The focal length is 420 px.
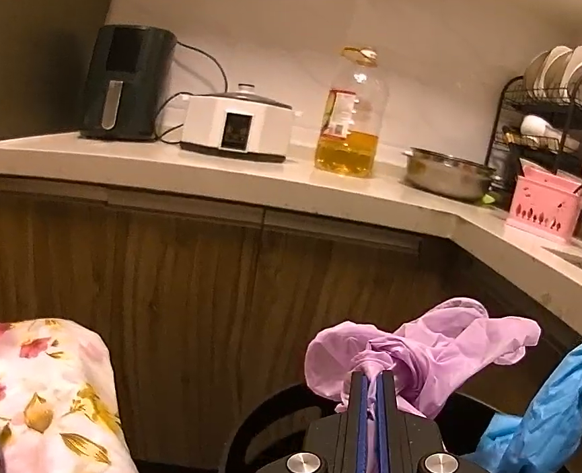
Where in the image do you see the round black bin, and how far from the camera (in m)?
(256, 426), 0.229 m

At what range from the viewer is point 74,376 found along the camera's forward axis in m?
0.33

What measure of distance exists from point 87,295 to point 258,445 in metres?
0.60

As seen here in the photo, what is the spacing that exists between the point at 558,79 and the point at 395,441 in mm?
1143

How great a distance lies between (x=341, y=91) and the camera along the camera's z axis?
975 mm

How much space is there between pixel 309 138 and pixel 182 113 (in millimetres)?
382

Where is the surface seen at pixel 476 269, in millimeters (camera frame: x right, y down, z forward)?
(305, 51, 628)

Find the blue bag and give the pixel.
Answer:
[552,413]

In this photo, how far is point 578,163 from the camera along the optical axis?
32.87 inches

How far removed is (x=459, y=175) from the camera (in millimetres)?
1007

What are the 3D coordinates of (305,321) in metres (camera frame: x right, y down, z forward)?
(0.026, 0.159, 0.759)

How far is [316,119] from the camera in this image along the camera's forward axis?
3.905ft

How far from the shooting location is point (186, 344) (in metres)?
0.76

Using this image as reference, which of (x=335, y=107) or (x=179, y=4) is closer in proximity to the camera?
(x=335, y=107)

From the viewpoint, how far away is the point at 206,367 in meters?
0.77

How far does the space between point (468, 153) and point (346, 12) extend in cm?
60.3

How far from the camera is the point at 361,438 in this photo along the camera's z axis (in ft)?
0.28

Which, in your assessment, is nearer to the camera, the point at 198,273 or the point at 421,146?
the point at 198,273

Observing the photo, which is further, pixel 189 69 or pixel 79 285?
pixel 189 69

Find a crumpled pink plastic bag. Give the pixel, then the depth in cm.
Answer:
[446,338], 13.7 cm
